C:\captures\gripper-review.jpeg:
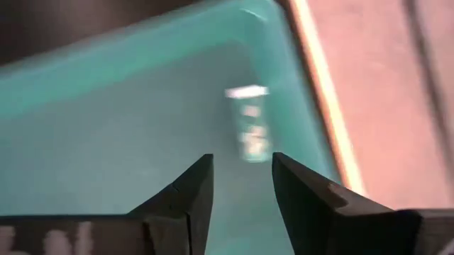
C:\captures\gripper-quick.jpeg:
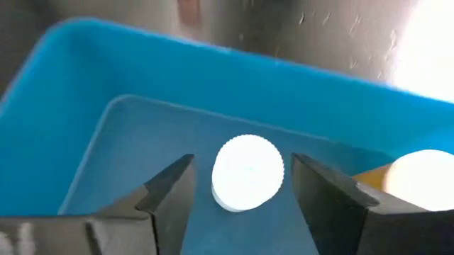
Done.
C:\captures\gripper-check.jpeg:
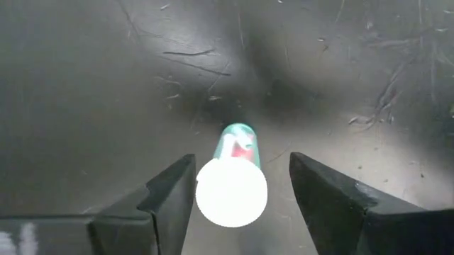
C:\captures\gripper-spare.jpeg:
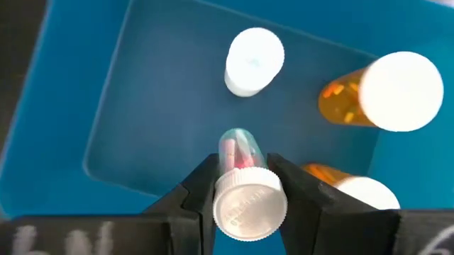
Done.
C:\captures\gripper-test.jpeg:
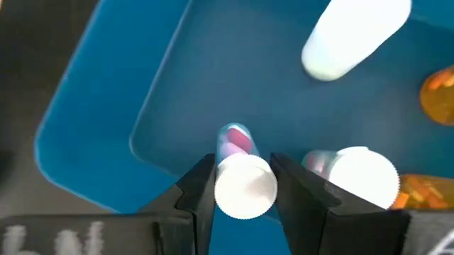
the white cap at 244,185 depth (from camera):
3.5in
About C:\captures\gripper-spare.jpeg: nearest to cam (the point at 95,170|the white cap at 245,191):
The white cap at 245,191
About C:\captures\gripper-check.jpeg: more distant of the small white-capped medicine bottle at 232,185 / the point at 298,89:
The point at 298,89
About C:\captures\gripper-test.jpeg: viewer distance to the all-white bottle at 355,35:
4.1in
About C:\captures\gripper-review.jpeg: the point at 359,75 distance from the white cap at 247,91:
4.6in
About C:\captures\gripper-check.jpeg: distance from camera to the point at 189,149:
6.2in
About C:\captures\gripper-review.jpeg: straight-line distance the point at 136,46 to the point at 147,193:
4.9in
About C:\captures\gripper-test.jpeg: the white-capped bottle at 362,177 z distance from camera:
3.5in
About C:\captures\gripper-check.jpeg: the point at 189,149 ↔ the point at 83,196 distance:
4.0in
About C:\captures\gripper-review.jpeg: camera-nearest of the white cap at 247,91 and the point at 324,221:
The point at 324,221
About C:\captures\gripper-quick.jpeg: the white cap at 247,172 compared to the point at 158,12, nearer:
The white cap at 247,172
